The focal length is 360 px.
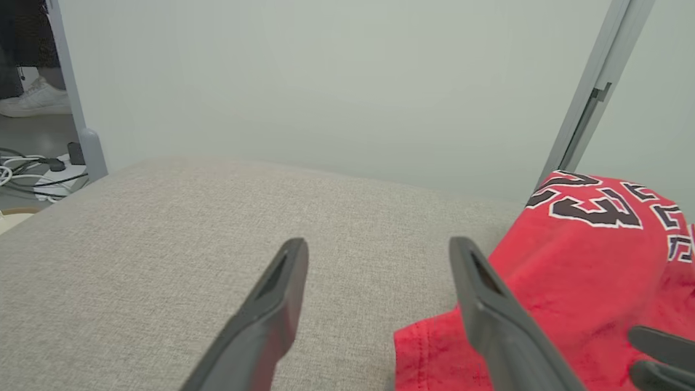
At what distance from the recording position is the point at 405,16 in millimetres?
623

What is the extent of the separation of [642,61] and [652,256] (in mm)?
563

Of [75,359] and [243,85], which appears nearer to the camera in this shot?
[75,359]

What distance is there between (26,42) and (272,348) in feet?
5.35

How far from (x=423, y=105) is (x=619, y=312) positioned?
54.9cm

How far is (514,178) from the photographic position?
0.71 meters

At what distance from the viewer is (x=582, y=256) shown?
20.7cm

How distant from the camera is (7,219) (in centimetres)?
68.8

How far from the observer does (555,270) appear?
200 millimetres

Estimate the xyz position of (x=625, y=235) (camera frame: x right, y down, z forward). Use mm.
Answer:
(189, 27, 220)

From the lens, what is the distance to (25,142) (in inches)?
49.81

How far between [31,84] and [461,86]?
164.9cm

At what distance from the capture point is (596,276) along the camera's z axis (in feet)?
0.67

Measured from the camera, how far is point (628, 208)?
0.24 meters

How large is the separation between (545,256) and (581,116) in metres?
0.59

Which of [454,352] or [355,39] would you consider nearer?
[454,352]

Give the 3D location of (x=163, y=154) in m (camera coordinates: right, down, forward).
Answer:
(-0.393, -0.087, 0.822)

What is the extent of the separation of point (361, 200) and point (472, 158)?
15.82 inches

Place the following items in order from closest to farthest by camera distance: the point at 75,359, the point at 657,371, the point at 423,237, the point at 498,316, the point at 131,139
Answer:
the point at 498,316, the point at 657,371, the point at 75,359, the point at 423,237, the point at 131,139

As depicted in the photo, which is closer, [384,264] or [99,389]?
[99,389]

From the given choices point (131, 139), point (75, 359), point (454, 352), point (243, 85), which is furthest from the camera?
point (131, 139)

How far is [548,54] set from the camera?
1.989 ft

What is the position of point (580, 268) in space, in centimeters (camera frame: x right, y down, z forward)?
(14.4, 4.5, 20.4)
